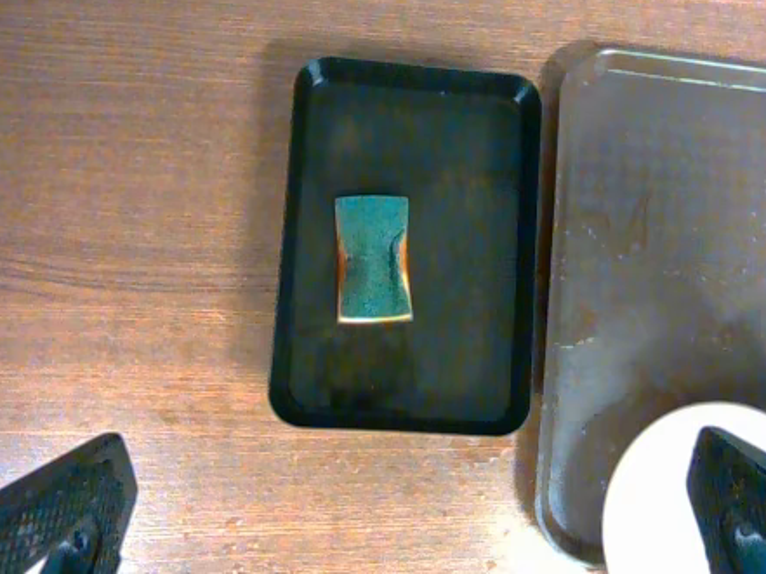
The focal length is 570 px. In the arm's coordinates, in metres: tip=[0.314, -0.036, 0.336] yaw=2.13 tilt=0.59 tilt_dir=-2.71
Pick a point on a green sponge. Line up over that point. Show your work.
Green sponge: at (372, 216)
Where the gripper would land: (376, 363)
Error right in the image ≈ -0.006 m
Error up in the image ≈ 0.110 m
Image right, in the arm's axes = (cos(yaw), sin(yaw)) = (cos(2.13), sin(2.13)) = (-0.531, 0.848)
Image up, in the arm's axes = (-sin(yaw), cos(yaw)) = (-0.848, -0.531)
Move = error right * image right + error up * image up = -0.006 * (-0.531, 0.848) + 0.110 * (-0.848, -0.531) = (-0.090, -0.063) m
Goal = tip + move = (0.314, -0.036) + (-0.090, -0.063) = (0.224, -0.099) m
Distance to move = sqrt((-0.090)^2 + (-0.063)^2) = 0.110 m
Already lined up (within 0.02 m)? 0.110 >= 0.02, so no
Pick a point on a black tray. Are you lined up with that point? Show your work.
Black tray: at (422, 133)
Where the gripper would land: (376, 363)
Error right in the image ≈ 0.034 m
Error up in the image ≈ 0.185 m
Image right, in the arm's axes = (cos(yaw), sin(yaw)) = (cos(2.13), sin(2.13)) = (-0.531, 0.848)
Image up, in the arm's axes = (-sin(yaw), cos(yaw)) = (-0.848, -0.531)
Move = error right * image right + error up * image up = 0.034 * (-0.531, 0.848) + 0.185 * (-0.848, -0.531) = (-0.175, -0.069) m
Goal = tip + move = (0.314, -0.036) + (-0.175, -0.069) = (0.139, -0.105) m
Distance to move = sqrt((-0.175)^2 + (-0.069)^2) = 0.188 m
Lined up (within 0.02 m)? 0.188 >= 0.02, so no
